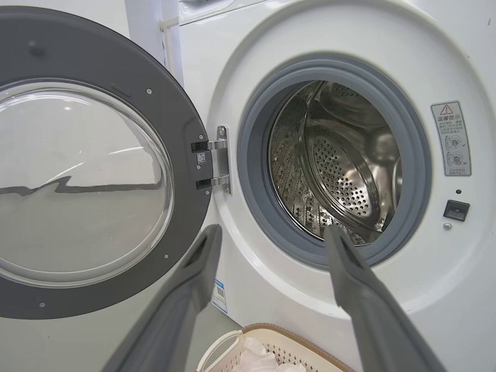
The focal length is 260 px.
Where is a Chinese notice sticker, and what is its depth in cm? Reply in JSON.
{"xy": [447, 112], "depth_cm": 28.7}
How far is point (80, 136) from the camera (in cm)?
37.5
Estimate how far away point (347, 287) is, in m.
0.08
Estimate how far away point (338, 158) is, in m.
0.80
